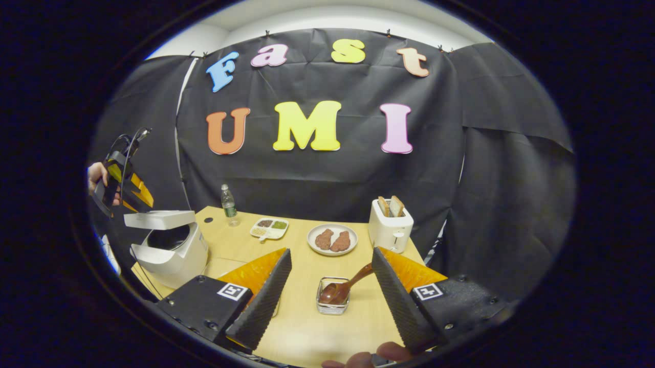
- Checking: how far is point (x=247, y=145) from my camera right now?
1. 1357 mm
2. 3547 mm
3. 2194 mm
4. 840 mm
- 4
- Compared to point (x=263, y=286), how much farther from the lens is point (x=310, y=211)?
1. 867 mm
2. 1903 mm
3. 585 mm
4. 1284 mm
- 1
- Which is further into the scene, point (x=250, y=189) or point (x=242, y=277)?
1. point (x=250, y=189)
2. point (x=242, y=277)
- 1
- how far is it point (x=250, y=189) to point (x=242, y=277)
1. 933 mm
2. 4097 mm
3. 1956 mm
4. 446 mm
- 1
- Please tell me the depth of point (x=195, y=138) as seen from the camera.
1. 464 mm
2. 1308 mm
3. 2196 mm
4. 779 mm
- 4
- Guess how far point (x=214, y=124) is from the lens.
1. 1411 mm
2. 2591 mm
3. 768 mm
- 3
